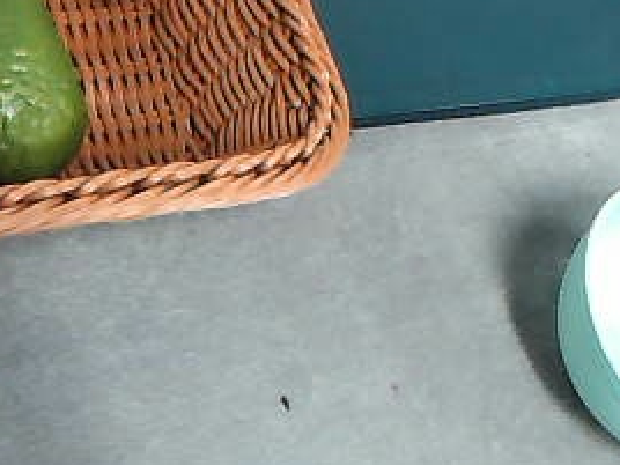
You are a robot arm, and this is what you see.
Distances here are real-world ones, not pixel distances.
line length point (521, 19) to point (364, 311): 0.186m.
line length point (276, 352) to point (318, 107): 0.090m.
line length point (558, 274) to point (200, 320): 0.161m.
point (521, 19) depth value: 0.502m.
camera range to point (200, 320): 0.375m.
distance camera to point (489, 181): 0.452m.
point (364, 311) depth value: 0.400m.
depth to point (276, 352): 0.379m.
